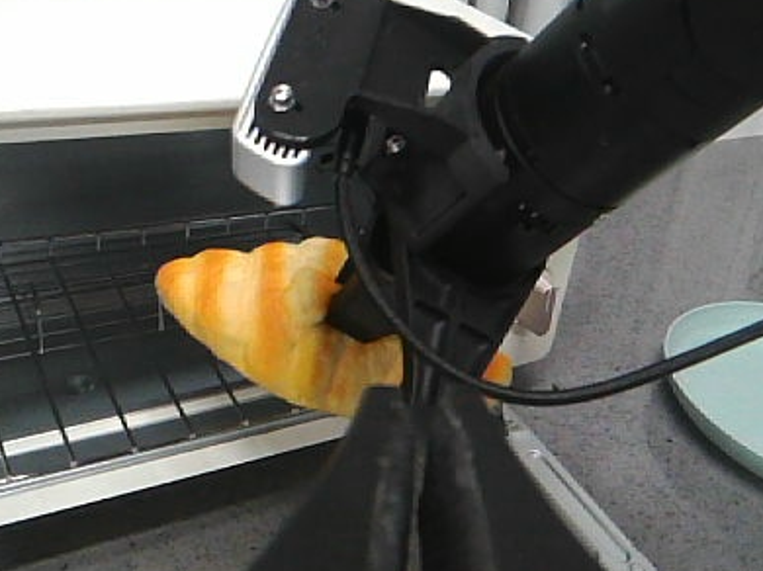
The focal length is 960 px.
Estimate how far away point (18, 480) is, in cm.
39.5
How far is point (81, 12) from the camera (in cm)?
45.1
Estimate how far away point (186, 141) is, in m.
0.611
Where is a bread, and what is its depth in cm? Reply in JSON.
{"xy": [257, 304], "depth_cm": 38.5}
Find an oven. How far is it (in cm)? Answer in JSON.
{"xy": [18, 128], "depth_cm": 34.0}
